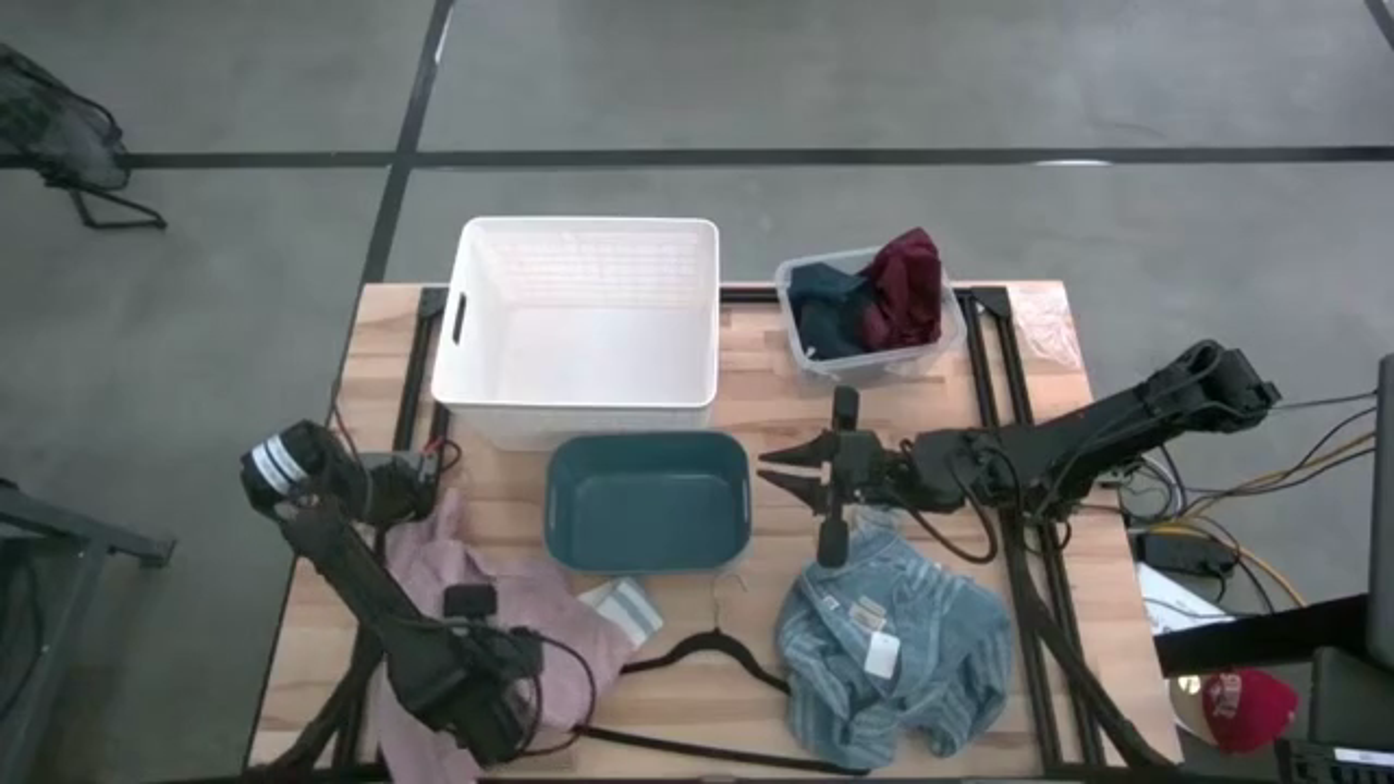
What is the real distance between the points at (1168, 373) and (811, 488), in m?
0.364
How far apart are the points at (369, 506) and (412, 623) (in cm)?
28.8
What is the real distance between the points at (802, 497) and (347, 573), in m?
0.456
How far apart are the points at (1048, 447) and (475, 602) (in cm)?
67.7
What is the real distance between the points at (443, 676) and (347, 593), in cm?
12.0
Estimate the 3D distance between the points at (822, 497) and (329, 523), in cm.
47.4
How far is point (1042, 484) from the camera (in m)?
0.901
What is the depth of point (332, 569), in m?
0.633
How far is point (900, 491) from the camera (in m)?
0.710
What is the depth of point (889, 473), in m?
0.713
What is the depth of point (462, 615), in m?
0.848
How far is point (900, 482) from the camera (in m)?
0.709
